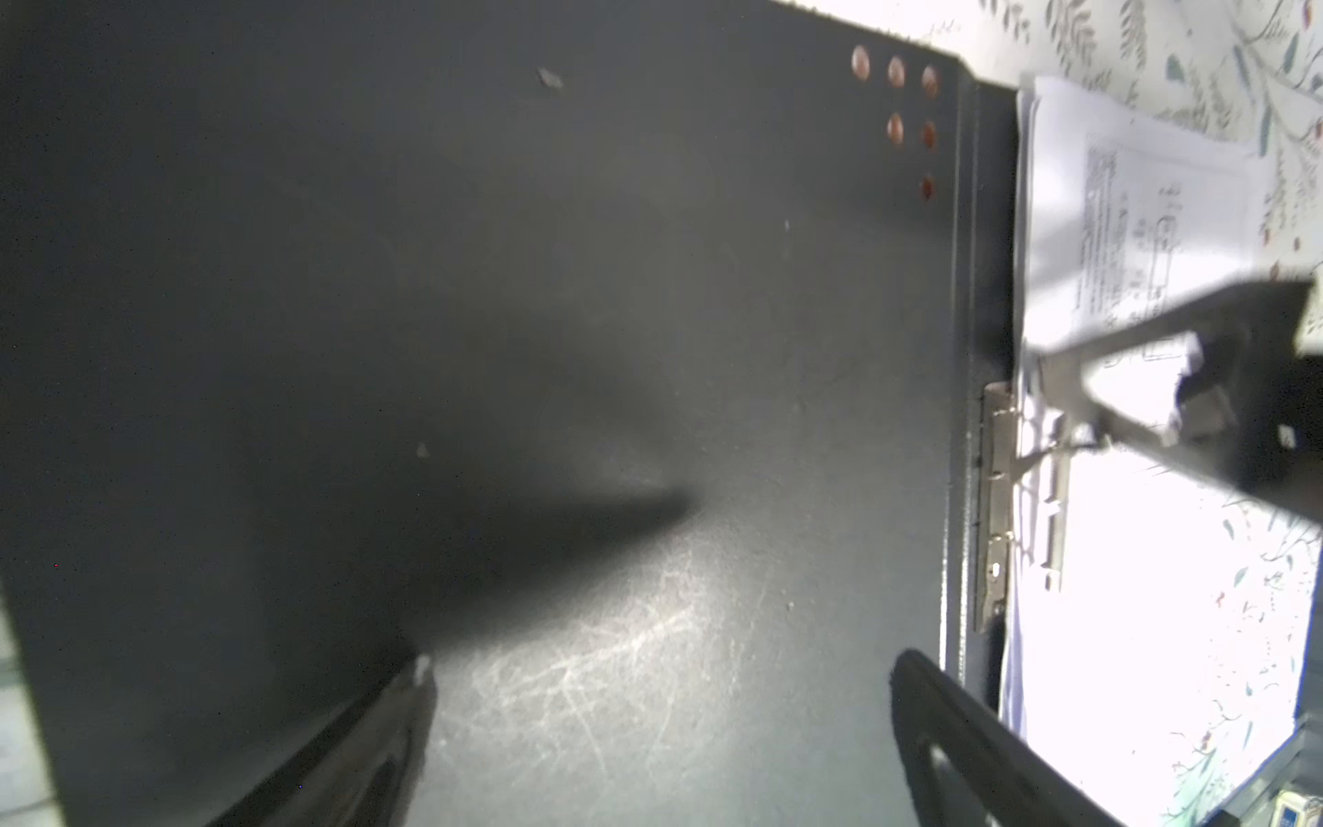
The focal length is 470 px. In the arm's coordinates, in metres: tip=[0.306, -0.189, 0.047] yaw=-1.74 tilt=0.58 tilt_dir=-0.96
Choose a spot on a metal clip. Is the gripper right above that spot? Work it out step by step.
Metal clip: at (998, 500)
Spot straight below the gripper: (611, 617)
Gap right in the image ≈ 0.163 m
Gap up in the image ≈ 0.012 m
Image right, in the arm's axes = (cos(yaw), sin(yaw)) = (cos(-1.74), sin(-1.74)) = (-0.168, -0.986)
Image up, in the arm's axes = (-sin(yaw), cos(yaw)) = (0.986, -0.168)
Move = gap right · image right + gap up · image up = 0.163 · (-0.168, -0.986) + 0.012 · (0.986, -0.168) = (-0.016, -0.163) m
Target = tip + move = (0.306, -0.189) + (-0.016, -0.163) = (0.290, -0.352) m
Distance to move = √((-0.016)² + (-0.163)²) = 0.164 m
Lined up (within 0.02 m)? 0.164 ≥ 0.02, so no
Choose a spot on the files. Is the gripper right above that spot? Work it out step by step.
Files: at (1144, 537)
Spot straight below the gripper: (611, 617)
Gap right in the image ≈ 0.305 m
Gap up in the image ≈ -0.023 m (as if seen from straight overhead; perspective puts the point's pixel above the landing spot)
Image right, in the arm's axes = (cos(yaw), sin(yaw)) = (cos(-1.74), sin(-1.74)) = (-0.168, -0.986)
Image up, in the arm's axes = (-sin(yaw), cos(yaw)) = (0.986, -0.168)
Move = gap right · image right + gap up · image up = 0.305 · (-0.168, -0.986) + (-0.023) · (0.986, -0.168) = (-0.074, -0.297) m
Target = tip + move = (0.306, -0.189) + (-0.074, -0.297) = (0.232, -0.486) m
Distance to move = √((-0.074)² + (-0.297)²) = 0.306 m
Lined up (within 0.02 m)? 0.306 ≥ 0.02, so no
